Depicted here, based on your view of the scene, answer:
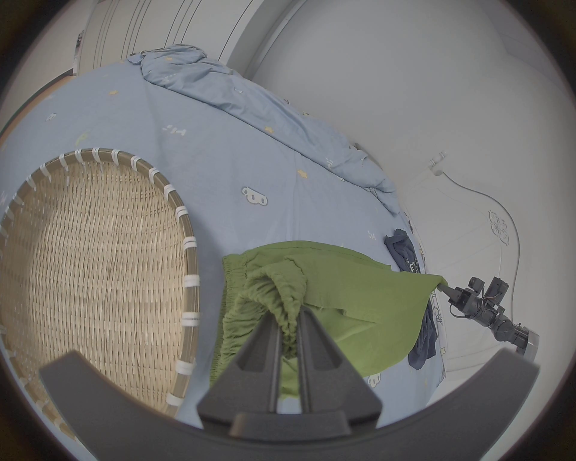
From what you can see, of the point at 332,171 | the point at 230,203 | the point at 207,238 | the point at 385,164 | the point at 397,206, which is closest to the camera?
the point at 207,238

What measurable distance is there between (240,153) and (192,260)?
0.29 meters

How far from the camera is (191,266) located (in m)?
0.10

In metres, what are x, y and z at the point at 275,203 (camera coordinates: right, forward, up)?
(-0.025, 0.301, 0.054)

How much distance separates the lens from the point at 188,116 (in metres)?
0.28

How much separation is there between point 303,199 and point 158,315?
335 millimetres

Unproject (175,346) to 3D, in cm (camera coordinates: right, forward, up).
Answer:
(-10.5, 10.2, -10.8)

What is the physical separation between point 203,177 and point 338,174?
1.596ft

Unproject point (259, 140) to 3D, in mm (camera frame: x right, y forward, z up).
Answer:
(-79, 383, 246)

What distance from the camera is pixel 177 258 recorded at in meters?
0.14

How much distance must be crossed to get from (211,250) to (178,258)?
58 millimetres

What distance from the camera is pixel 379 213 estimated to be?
2.147 feet

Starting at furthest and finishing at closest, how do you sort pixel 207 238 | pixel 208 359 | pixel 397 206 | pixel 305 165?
1. pixel 397 206
2. pixel 305 165
3. pixel 207 238
4. pixel 208 359

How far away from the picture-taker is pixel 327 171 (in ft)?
1.74

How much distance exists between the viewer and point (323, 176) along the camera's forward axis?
1.603 feet

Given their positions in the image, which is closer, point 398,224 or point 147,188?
point 147,188

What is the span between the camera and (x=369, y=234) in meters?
0.48

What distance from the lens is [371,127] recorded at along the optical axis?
1.21m

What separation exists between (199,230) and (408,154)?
69.19 inches

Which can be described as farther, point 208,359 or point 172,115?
point 172,115

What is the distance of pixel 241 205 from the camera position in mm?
253

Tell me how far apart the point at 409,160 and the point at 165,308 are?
174.8 cm

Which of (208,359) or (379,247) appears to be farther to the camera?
(379,247)
